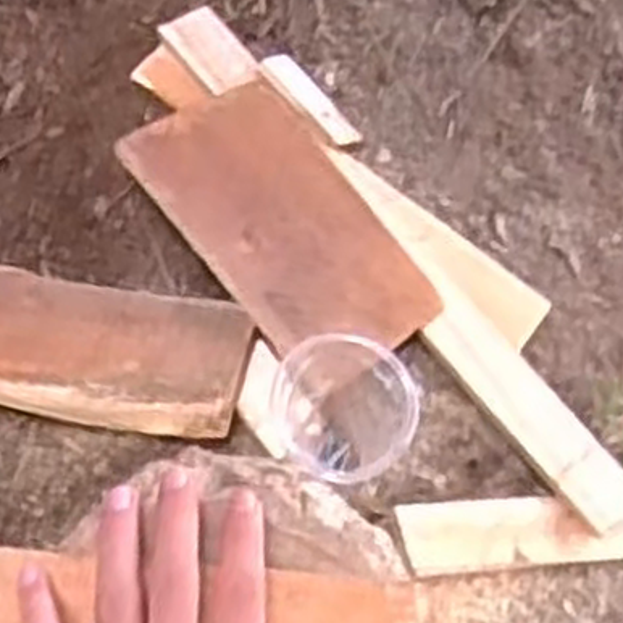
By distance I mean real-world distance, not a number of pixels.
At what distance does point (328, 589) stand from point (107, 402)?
0.221 m

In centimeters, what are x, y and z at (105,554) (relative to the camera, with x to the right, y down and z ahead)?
(-7.9, 9.3, 46.9)

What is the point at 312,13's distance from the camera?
807 millimetres

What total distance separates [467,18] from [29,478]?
0.423 meters

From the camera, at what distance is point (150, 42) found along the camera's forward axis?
0.771 meters

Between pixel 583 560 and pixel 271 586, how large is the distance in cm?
27.2

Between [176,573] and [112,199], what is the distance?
1.089 ft

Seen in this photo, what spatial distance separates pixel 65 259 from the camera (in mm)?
721

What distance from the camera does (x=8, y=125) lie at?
0.755 meters

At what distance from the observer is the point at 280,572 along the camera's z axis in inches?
18.81

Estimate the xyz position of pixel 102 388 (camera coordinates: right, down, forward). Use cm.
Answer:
(-11.3, 4.2, 66.1)

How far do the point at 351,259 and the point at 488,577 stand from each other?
0.632 feet

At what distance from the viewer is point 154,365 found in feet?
2.196

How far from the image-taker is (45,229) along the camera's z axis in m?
0.728

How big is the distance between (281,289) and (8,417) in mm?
167

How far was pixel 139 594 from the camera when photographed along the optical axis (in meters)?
0.452

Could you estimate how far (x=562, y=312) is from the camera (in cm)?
77.0

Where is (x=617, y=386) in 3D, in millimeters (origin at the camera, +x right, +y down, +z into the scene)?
(187, 46, 759)
